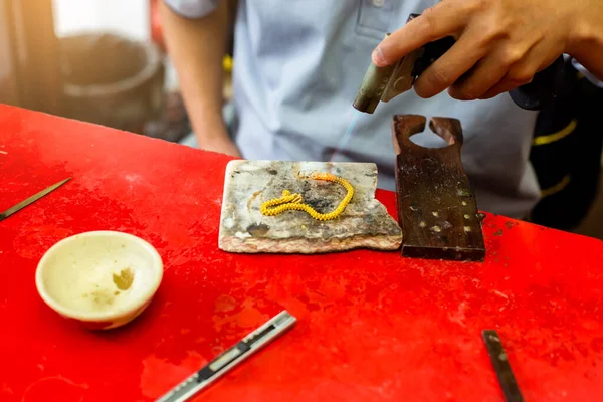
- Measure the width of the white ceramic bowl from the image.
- about 8.8 centimetres
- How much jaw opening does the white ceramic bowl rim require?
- about 8.2 centimetres
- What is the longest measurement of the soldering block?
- about 13.2 centimetres
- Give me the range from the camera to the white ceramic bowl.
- about 61.7 centimetres
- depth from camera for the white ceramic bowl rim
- about 57.3 centimetres
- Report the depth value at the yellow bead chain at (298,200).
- about 68.3 centimetres
